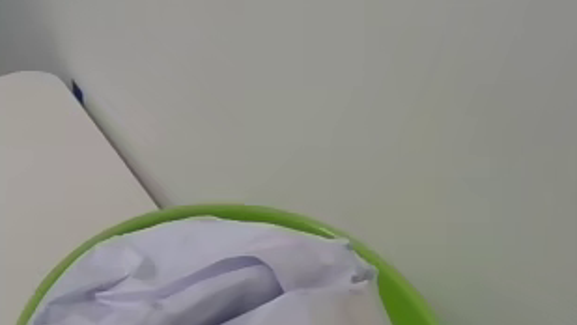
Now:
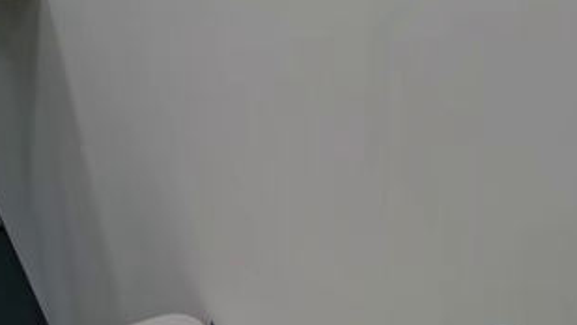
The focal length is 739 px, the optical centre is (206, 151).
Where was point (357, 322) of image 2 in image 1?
[221, 66]
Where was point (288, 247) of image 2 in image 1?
out of view
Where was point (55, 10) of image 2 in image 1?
out of view
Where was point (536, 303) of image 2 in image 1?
[421, 27]
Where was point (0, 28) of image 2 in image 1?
out of view
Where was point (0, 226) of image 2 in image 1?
out of view
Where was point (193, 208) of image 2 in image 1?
out of view
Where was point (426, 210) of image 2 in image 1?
out of view
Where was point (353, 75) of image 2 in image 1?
out of view
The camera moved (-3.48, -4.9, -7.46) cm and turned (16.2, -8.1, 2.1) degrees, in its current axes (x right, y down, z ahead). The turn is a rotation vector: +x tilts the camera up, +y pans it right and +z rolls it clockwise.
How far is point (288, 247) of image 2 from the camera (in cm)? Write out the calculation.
Same point in image 1: out of view, so can't triangulate
Depth by eye ~ 63.9 cm
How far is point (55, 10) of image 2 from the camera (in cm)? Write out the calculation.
Same point in image 1: out of view, so can't triangulate
Depth by eye ~ 125.7 cm
